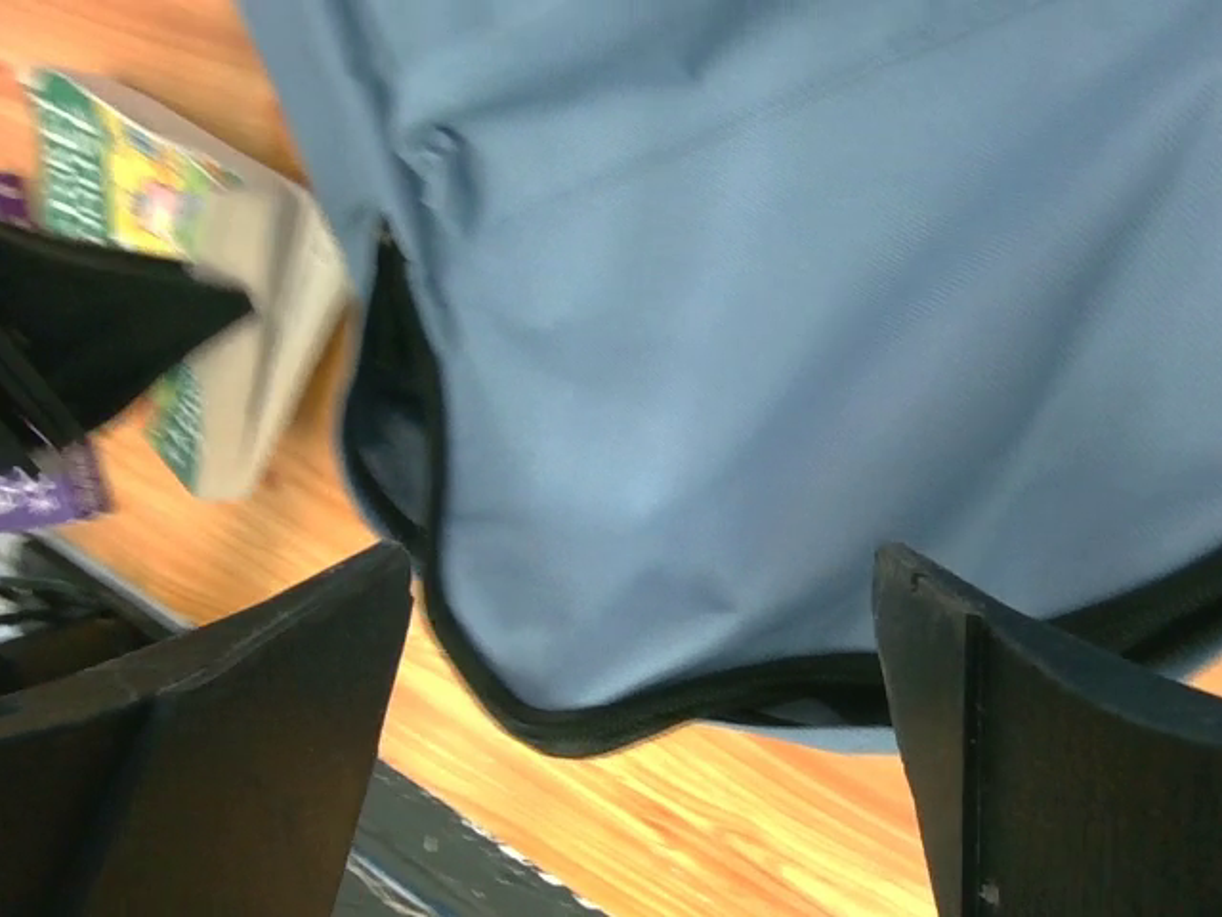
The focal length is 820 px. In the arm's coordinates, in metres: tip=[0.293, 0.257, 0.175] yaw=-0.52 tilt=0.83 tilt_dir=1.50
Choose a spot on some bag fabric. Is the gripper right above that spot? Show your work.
Bag fabric: pixel (980, 281)
Spot straight below the gripper: (771, 492)
Error right in the image ≈ 0.049 m
Error up in the image ≈ 0.053 m
Image right, in the arm's axes = (cos(yaw), sin(yaw)) = (cos(-0.52), sin(-0.52)) = (0.868, -0.497)
Image up, in the arm's axes = (-sin(yaw), cos(yaw)) = (0.497, 0.868)
Move = error right * image right + error up * image up = 0.049 * (0.868, -0.497) + 0.053 * (0.497, 0.868) = (0.069, 0.022) m
Target = tip + move = (0.293, 0.257) + (0.069, 0.022) = (0.362, 0.279) m
Length of the move = sqrt(0.069^2 + 0.022^2) = 0.072 m
Lined up (within 0.02 m)? 0.072 >= 0.02, so no
